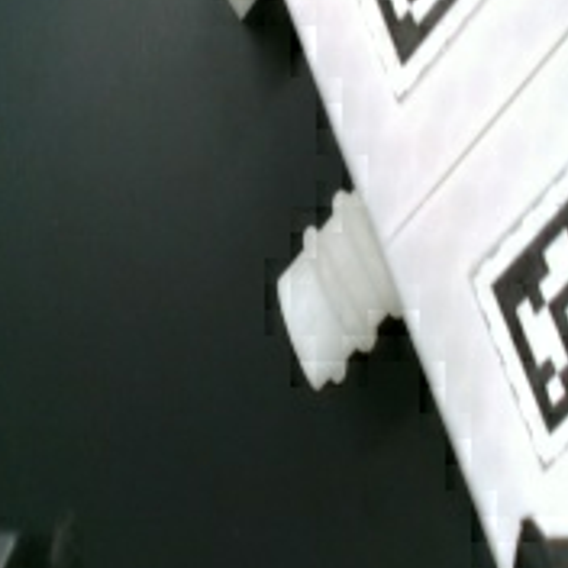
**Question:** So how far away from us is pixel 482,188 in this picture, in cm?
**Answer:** 10.5 cm

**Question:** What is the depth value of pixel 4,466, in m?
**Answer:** 0.194 m

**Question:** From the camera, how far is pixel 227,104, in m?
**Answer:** 0.175 m

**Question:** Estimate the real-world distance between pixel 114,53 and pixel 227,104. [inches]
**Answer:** 1.7 in

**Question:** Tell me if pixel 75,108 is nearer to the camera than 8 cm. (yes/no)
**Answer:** no

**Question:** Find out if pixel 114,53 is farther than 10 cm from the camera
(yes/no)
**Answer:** yes

